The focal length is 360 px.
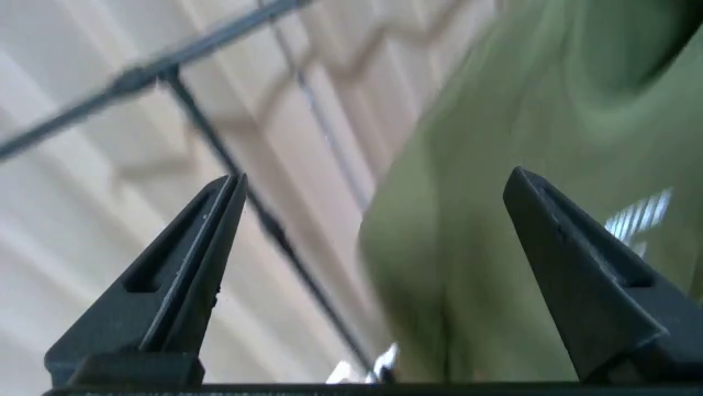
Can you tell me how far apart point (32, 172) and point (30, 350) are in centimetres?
48.4

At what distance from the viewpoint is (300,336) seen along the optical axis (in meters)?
1.09

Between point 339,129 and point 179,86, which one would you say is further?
point 339,129

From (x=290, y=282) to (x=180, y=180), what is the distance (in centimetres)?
38.3

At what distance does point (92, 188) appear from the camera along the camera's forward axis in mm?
703

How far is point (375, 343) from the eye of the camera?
3.938 feet

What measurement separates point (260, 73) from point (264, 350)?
2.622 feet

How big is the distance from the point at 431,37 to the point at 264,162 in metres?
0.43

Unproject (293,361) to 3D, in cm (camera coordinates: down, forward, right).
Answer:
(50.1, 111.5, -16.8)

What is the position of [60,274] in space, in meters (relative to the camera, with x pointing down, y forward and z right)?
(0.160, 0.768, -0.614)

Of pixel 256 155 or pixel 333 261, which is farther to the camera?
pixel 333 261

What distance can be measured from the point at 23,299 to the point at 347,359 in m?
0.85

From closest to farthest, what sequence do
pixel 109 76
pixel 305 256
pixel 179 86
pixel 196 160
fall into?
pixel 179 86, pixel 109 76, pixel 196 160, pixel 305 256

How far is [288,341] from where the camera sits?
1.07 meters

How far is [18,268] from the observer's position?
2.442ft

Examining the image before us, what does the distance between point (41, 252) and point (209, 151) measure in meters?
0.41

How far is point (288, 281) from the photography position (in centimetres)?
95.2

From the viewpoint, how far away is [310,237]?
91.3cm

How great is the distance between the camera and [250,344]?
1.06m

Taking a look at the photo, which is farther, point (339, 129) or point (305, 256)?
point (305, 256)

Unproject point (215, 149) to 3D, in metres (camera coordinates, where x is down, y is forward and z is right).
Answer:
(-0.074, 0.531, -0.195)

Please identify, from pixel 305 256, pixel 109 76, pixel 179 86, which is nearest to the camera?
pixel 179 86

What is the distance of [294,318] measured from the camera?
1.05 metres
